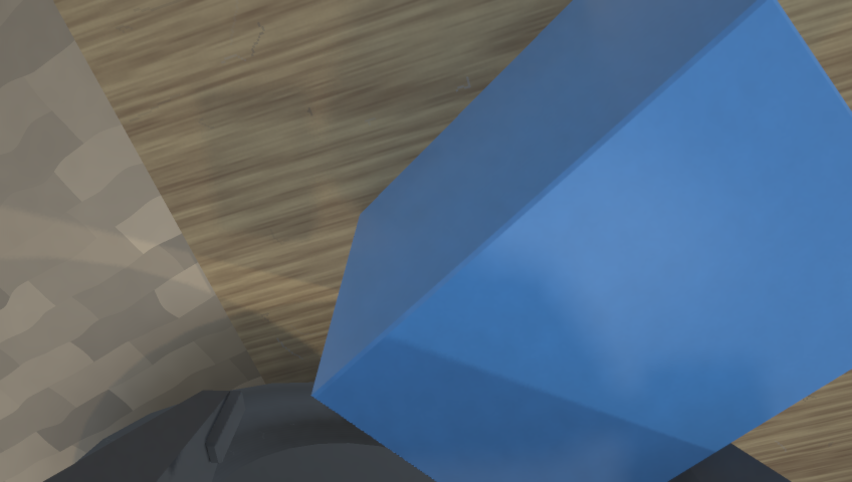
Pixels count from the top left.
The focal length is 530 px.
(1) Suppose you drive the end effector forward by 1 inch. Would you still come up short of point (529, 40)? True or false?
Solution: True.
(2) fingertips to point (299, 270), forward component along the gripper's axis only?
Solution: Estimated 1.8 inches.
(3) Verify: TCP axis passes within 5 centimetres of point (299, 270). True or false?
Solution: True.
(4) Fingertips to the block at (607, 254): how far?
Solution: 2.3 inches, roughly.
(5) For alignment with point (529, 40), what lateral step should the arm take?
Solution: From here, 0.8 inches to the right.
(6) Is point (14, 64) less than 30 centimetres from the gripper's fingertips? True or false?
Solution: True.
